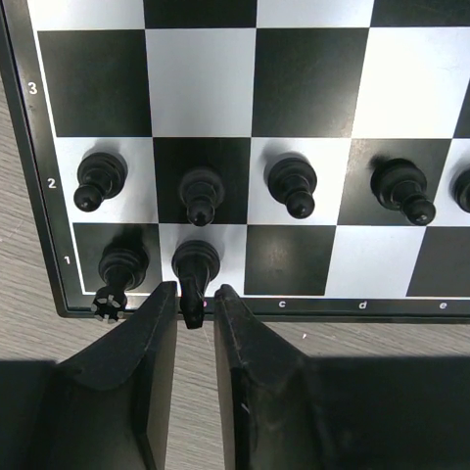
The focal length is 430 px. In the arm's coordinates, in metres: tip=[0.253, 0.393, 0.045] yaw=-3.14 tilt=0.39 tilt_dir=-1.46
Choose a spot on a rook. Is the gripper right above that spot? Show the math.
Rook: at (122, 265)
Where the gripper would land: (192, 291)
Offset right in the image ≈ -0.026 m
Offset up in the image ≈ 0.005 m
Image right, in the arm's axes = (cos(yaw), sin(yaw)) = (cos(-3.14), sin(-3.14)) = (-1.000, -0.002)
Image up, in the arm's axes = (-sin(yaw), cos(yaw)) = (0.002, -1.000)
Move = offset right × image right + offset up × image up = -0.026 × (-1.000, -0.002) + 0.005 × (0.002, -1.000) = (0.026, -0.005) m
Goal = tip + move = (0.253, 0.393) + (0.026, -0.005) = (0.279, 0.388) m
Distance to move = √(0.026² + (-0.005)²) = 0.026 m
Lined up (within 0.02 m)? 0.026 ≥ 0.02, so no
